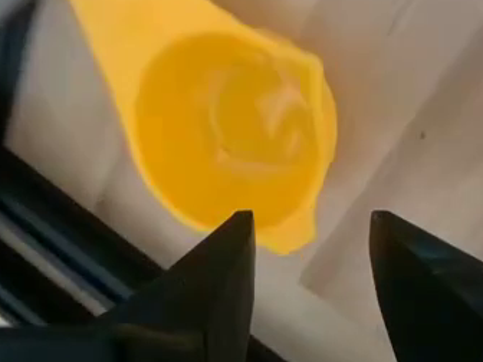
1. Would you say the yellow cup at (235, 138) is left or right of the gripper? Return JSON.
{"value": "left"}
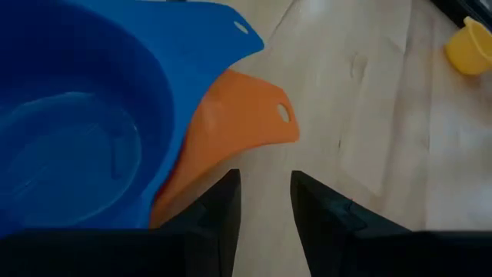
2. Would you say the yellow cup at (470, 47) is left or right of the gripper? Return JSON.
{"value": "right"}
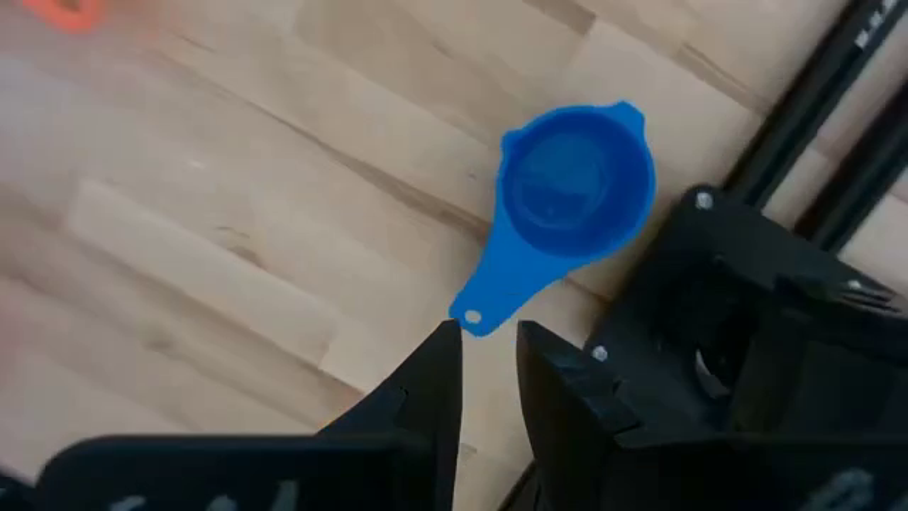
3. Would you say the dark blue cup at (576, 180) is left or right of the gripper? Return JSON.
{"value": "right"}
